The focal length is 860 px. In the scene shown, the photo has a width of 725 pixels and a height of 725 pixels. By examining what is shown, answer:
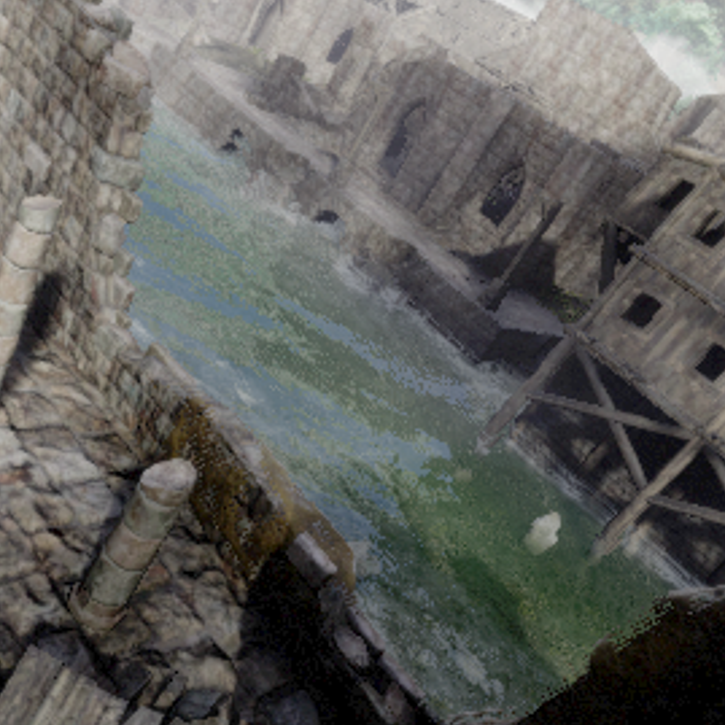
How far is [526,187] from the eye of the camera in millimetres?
41680

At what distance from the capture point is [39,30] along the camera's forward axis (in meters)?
14.2

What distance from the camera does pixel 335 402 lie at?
26702 mm

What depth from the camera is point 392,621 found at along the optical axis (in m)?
18.1

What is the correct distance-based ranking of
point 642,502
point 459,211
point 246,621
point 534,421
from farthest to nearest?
point 459,211 > point 534,421 > point 642,502 > point 246,621

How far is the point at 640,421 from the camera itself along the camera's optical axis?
87.6 feet

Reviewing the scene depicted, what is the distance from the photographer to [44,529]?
33.5ft

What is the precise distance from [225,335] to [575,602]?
12443 mm

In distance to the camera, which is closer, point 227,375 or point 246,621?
point 246,621

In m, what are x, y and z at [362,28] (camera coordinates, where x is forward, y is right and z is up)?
(53.79, -0.59, 19.65)

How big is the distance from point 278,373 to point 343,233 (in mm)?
16424

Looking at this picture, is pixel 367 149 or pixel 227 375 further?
pixel 367 149

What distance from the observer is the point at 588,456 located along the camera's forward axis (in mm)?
29660

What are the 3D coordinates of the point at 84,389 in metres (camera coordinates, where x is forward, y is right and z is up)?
(13.26, -4.49, -0.43)

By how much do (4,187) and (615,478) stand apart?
2139cm

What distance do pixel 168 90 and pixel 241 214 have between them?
15.2m

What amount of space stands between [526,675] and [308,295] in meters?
17.7

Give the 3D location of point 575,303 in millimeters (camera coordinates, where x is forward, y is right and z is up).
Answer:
(44651, 9641, 2676)

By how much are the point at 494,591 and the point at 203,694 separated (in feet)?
44.8

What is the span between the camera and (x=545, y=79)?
210ft

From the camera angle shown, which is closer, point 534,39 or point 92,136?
point 92,136

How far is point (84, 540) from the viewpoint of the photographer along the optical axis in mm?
10466

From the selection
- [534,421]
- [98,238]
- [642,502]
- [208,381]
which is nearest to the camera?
[98,238]
